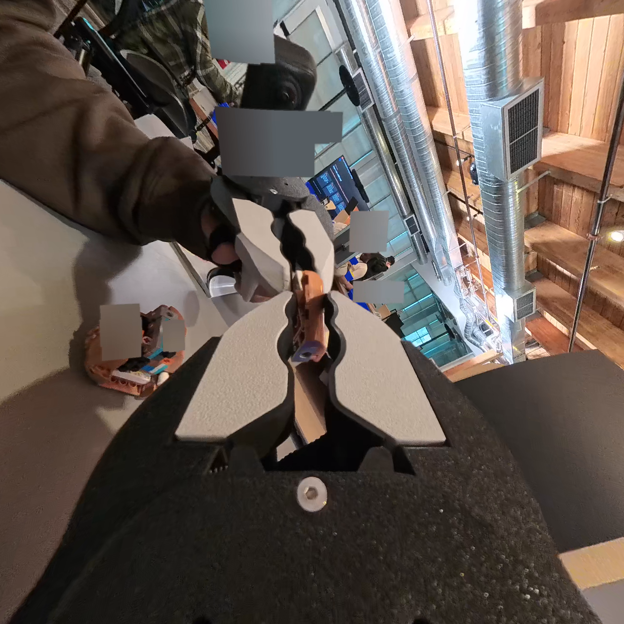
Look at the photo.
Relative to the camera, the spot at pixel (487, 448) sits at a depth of 62 millimeters.
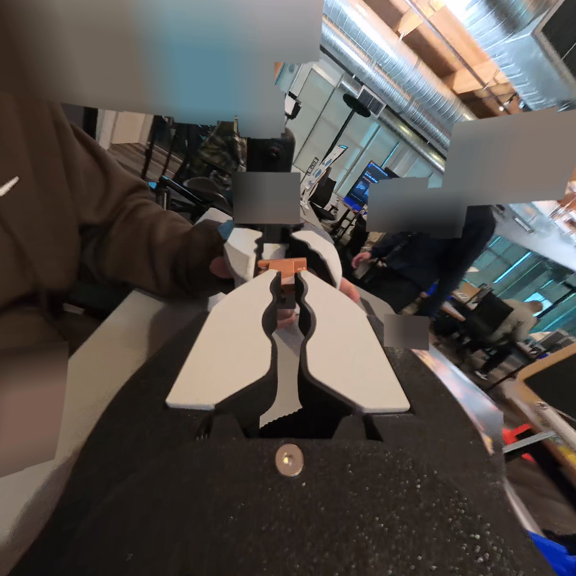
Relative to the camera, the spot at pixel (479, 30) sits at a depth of 1988 millimeters.
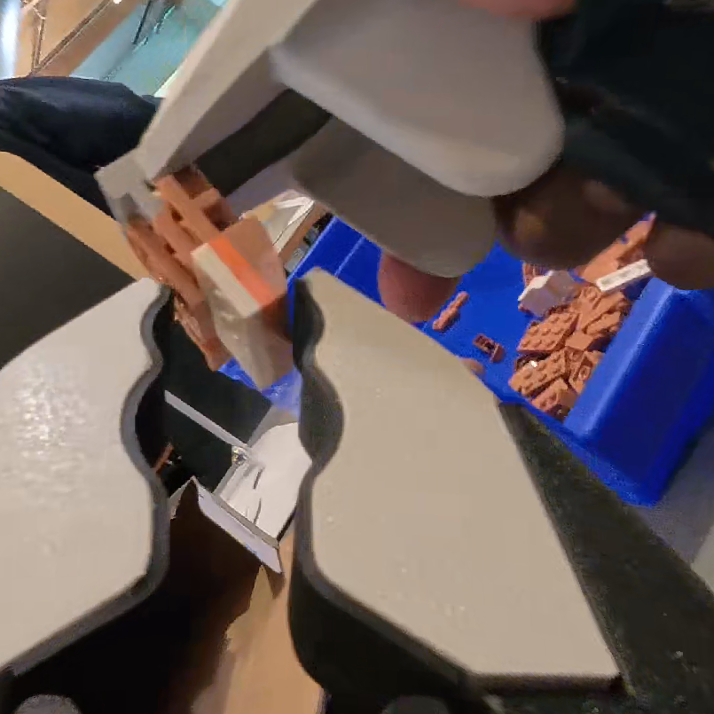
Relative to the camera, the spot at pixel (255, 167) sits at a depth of 156 millimeters.
